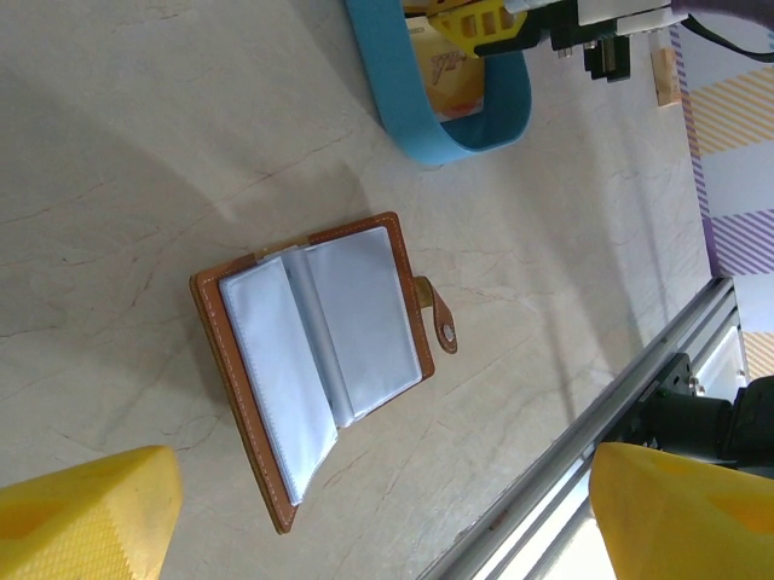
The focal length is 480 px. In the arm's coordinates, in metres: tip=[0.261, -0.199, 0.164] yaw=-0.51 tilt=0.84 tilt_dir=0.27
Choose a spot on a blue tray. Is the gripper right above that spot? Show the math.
Blue tray: at (411, 97)
Spot straight below the gripper: (172, 399)
Error right in the image ~ 0.103 m
Error up in the image ~ 0.154 m
Image right, in the arm's axes = (cos(yaw), sin(yaw)) = (cos(-0.51), sin(-0.51)) = (0.873, -0.488)
Image up, in the arm's axes = (-sin(yaw), cos(yaw)) = (0.488, 0.873)
Move = error right * image right + error up * image up = 0.103 * (0.873, -0.488) + 0.154 * (0.488, 0.873) = (0.165, 0.084) m
New position = tip + move = (0.261, -0.199) + (0.165, 0.084) = (0.426, -0.115) m
Distance to move = sqrt(0.165**2 + 0.084**2) = 0.185 m
Lined up (within 0.02 m)? 0.185 >= 0.02, so no
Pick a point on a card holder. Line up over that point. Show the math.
Card holder: at (317, 366)
Spot straight below the gripper: (172, 399)
Error right in the image ~ 0.067 m
Error up in the image ~ 0.012 m
Image right, in the arm's axes = (cos(yaw), sin(yaw)) = (cos(-0.51), sin(-0.51)) = (0.873, -0.488)
Image up, in the arm's axes = (-sin(yaw), cos(yaw)) = (0.488, 0.873)
Move = error right * image right + error up * image up = 0.067 * (0.873, -0.488) + 0.012 * (0.488, 0.873) = (0.064, -0.022) m
New position = tip + move = (0.261, -0.199) + (0.064, -0.022) = (0.325, -0.221) m
Distance to move = sqrt(0.064**2 + (-0.022)**2) = 0.068 m
Lined up already (within 0.02 m)? 0.068 >= 0.02, so no
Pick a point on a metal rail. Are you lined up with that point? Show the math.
Metal rail: at (605, 423)
Spot straight below the gripper: (172, 399)
Error right in the image ~ 0.381 m
Error up in the image ~ -0.053 m
Image right, in the arm's axes = (cos(yaw), sin(yaw)) = (cos(-0.51), sin(-0.51)) = (0.873, -0.488)
Image up, in the arm's axes = (-sin(yaw), cos(yaw)) = (0.488, 0.873)
Move = error right * image right + error up * image up = 0.381 * (0.873, -0.488) + (-0.053) * (0.488, 0.873) = (0.307, -0.232) m
New position = tip + move = (0.261, -0.199) + (0.307, -0.232) = (0.568, -0.431) m
Distance to move = sqrt(0.307**2 + (-0.232)**2) = 0.385 m
Lined up (within 0.02 m)? 0.385 >= 0.02, so no
